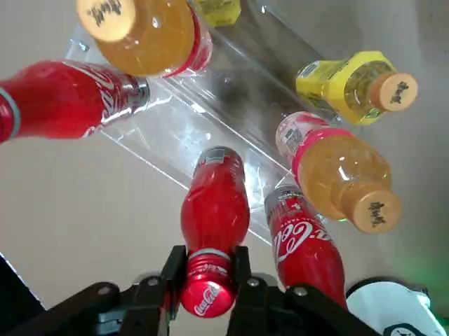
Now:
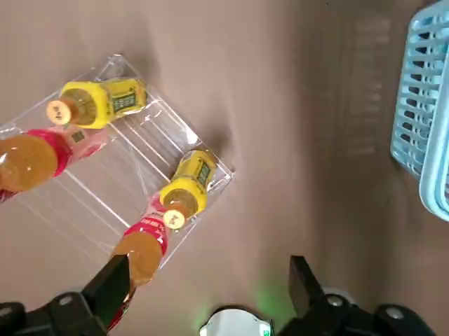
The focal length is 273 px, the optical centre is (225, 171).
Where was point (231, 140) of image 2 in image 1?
[358, 40]
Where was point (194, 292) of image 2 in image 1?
hidden
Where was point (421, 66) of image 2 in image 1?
out of view
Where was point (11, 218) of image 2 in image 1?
[77, 218]
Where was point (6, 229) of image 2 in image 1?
[73, 233]
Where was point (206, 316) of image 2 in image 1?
hidden
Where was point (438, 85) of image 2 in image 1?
out of view
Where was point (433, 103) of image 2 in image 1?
out of view
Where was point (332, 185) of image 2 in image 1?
out of view
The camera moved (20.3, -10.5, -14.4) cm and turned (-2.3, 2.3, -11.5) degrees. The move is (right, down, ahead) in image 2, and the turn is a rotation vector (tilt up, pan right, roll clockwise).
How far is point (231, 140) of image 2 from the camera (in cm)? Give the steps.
In image 1: (358, 40)
Lens distortion: small
Corrected for the turn = (358, 40) rotated by (2.3, -2.3, 11.5) degrees = (371, 57)
Parallax in x = 371 - 231 = 140 px
Pixels from centre = 371 - 225 = 146 px
Depth = (focal length * move right - pixels from centre * move ahead) / parallax = (273 * 20.3 - 146 * (-14.4)) / 140 = (5541.9 - (-2102.4)) / 140 = 7644.3 / 140 = 54.6 cm
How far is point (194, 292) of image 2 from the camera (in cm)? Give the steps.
In image 1: hidden, so can't triangulate
Depth by eye ≈ 69.0 cm
